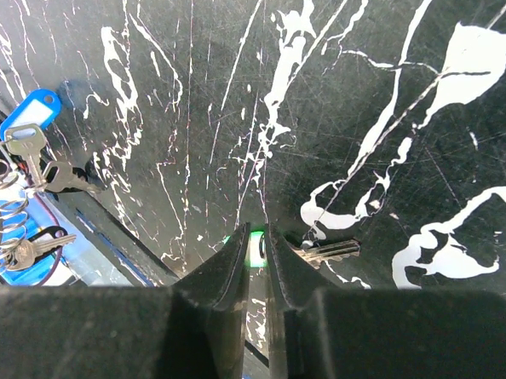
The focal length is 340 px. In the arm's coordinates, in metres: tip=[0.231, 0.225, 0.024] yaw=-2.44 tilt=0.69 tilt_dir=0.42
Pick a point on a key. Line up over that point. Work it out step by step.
Key: at (25, 145)
Going straight down, the gripper lands at: (272, 216)
Error right in the image ≈ -0.206 m
Error up in the image ≈ -0.025 m, ignoring height (the point only appears above the landing spot because of the viewpoint)
Image right, in the arm's axes = (cos(yaw), sin(yaw)) = (cos(-2.44), sin(-2.44)) = (-0.764, -0.645)
Image up, in the arm's axes = (-sin(yaw), cos(yaw)) = (0.645, -0.764)
Move = error right × image right + error up × image up = -0.206 × (-0.764, -0.645) + (-0.025) × (0.645, -0.764) = (0.141, 0.152) m
New position = tip + move = (0.231, 0.225) + (0.141, 0.152) = (0.372, 0.377) m
Distance to move = √(0.141² + 0.152²) = 0.207 m
Already lined up (within 0.02 m)? 0.207 ≥ 0.02, so no
